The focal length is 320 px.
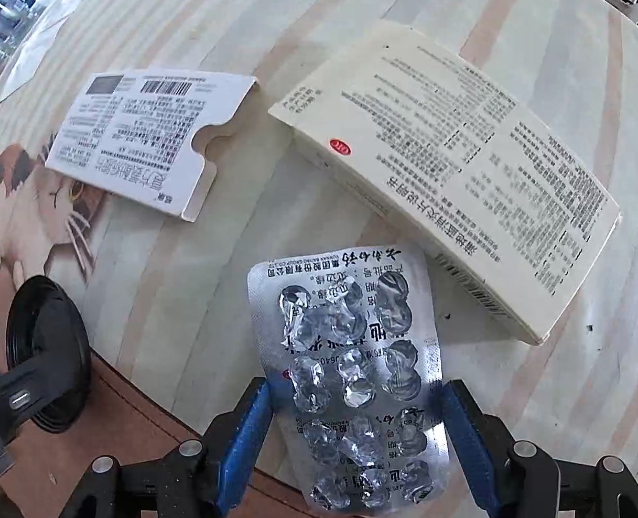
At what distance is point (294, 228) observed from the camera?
129mm

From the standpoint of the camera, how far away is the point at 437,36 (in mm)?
128

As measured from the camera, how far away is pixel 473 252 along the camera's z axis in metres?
0.097

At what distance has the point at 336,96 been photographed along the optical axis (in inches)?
4.43

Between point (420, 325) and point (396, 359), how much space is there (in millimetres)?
15

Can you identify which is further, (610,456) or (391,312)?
(391,312)

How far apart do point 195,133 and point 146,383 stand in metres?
0.117

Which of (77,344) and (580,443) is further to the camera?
(77,344)

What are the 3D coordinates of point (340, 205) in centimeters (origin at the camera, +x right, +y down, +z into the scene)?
(0.8, -2.1, 12.6)

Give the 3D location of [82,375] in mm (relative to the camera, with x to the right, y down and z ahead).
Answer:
(-131, 57, 133)

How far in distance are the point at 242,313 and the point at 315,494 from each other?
0.079 m

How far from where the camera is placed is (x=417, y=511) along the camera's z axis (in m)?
0.106

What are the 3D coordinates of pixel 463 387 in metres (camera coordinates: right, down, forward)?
(0.048, 0.043, 0.096)

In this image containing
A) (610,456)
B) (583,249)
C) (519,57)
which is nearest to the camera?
(610,456)

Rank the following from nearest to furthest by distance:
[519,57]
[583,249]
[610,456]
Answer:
[610,456] → [583,249] → [519,57]

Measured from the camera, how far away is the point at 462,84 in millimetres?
108

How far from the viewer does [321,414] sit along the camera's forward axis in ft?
0.350

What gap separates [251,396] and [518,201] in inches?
4.47

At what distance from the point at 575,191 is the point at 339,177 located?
0.308 feet

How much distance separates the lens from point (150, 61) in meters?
0.156

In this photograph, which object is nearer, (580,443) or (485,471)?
(485,471)

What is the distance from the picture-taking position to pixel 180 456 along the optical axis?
6.7 centimetres

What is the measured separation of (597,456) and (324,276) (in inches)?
6.43
